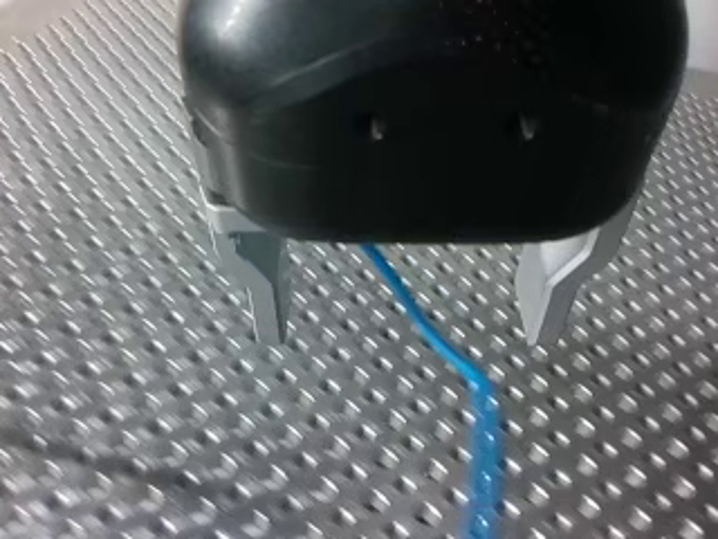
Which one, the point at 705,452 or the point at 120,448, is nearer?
the point at 120,448

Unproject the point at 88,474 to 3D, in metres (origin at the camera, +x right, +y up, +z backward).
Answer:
(-0.100, -0.076, -0.252)

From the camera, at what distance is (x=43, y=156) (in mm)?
412

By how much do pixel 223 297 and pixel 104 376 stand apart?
0.228 feet

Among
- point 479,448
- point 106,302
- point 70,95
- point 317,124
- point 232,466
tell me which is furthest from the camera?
point 70,95

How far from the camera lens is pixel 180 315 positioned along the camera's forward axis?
0.322m

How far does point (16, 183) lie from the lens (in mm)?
388

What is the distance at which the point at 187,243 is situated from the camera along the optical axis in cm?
36.3

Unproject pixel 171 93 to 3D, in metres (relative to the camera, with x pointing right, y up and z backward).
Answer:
(-0.135, 0.126, -0.493)

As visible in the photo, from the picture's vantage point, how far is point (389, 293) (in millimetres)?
352

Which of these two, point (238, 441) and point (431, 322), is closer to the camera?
point (238, 441)

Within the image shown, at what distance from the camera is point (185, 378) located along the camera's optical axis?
0.960 feet

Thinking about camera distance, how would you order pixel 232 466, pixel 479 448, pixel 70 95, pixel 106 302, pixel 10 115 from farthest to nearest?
pixel 70 95 > pixel 10 115 > pixel 106 302 > pixel 479 448 > pixel 232 466

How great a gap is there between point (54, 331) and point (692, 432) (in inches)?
11.32

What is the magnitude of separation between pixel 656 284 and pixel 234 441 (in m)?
0.251

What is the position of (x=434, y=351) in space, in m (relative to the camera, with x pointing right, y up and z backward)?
(0.036, -0.039, -0.322)

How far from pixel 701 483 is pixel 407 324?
0.142 m

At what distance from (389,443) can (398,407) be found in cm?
2.0

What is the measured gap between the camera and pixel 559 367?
324 mm

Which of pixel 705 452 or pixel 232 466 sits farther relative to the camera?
pixel 705 452

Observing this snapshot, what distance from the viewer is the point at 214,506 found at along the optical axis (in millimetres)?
248

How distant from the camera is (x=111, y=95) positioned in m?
0.479

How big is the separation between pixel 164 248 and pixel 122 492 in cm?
14.6
